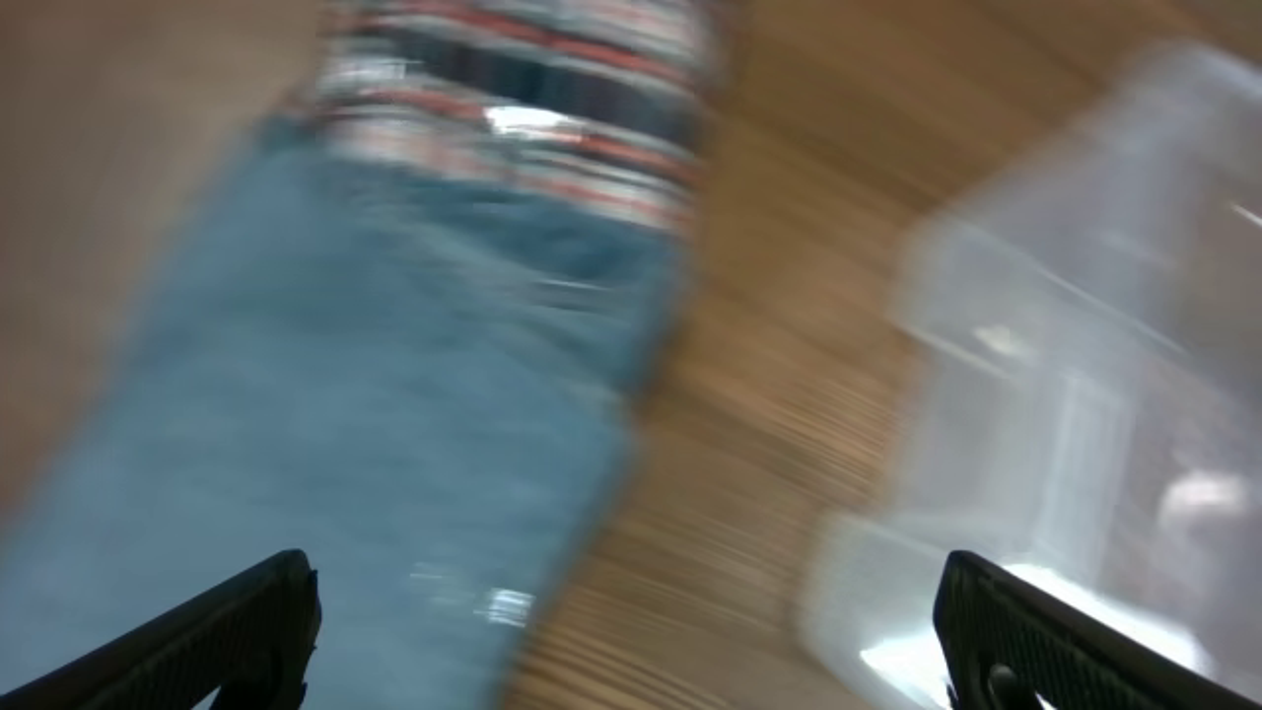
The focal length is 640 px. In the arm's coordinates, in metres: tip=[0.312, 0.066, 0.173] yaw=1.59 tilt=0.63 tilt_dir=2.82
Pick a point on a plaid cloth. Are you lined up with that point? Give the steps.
Plaid cloth: pixel (533, 95)
Where the gripper would land if lowered vertically: (525, 489)
Offset right in the picture ≈ -0.003 m
Offset up in the picture ≈ 0.181 m
Picture right, in the arm's axes = (cos(yaw), sin(yaw)) = (cos(1.59), sin(1.59)) = (-0.019, 1.000)
Picture up, in the arm's axes = (-sin(yaw), cos(yaw)) = (-1.000, -0.019)
Move = offset right × picture right + offset up × picture up = -0.003 × (-0.019, 1.000) + 0.181 × (-1.000, -0.019) = (-0.181, -0.006) m
Goal = tip + move = (0.312, 0.066) + (-0.181, -0.006) = (0.131, 0.060) m
Distance to move = √((-0.181)² + (-0.006)²) = 0.181 m
Lined up (within 0.02 m)? 0.181 ≥ 0.02, so no
